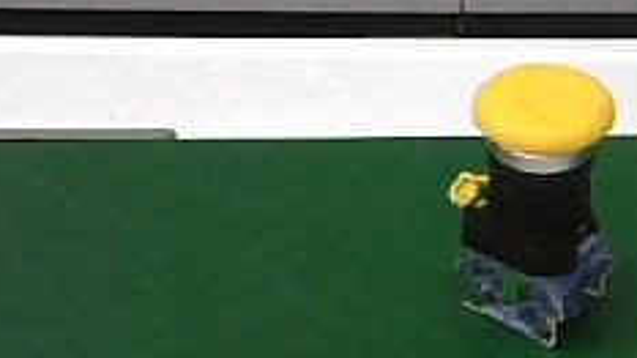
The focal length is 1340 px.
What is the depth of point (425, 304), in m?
0.39
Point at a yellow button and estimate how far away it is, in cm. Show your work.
Pixel: (531, 107)
Opposite edges: (474, 109), (613, 109)
Size in the image = 613 − 474 = 139 px
Real size ≈ 3.6 cm
Distance = focal length × real size ÷ size in the image = 1340 × 3.6 ÷ 139 = 34.7 cm
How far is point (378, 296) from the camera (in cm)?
39.6
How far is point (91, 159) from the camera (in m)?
0.45
